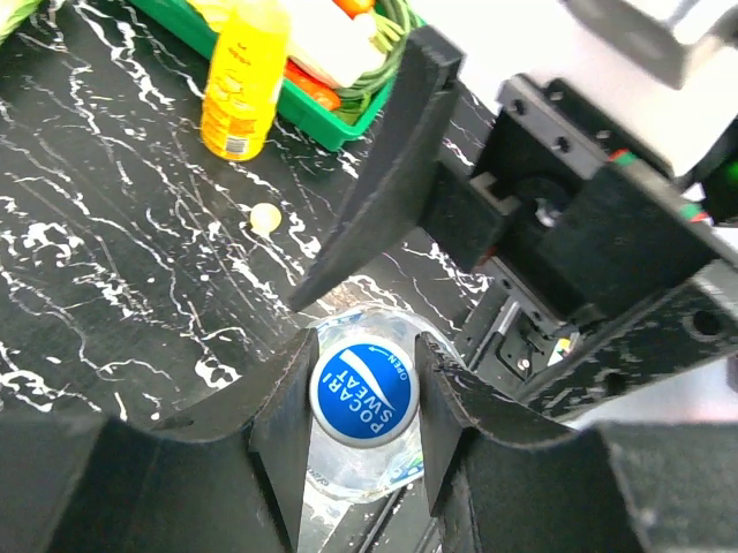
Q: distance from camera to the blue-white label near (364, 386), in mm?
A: approximately 118 millimetres
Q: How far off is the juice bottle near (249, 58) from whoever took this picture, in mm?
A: approximately 372 millimetres
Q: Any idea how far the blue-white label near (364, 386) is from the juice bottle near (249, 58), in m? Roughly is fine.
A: approximately 0.35 metres
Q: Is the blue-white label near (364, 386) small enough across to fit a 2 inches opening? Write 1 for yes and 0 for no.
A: 1
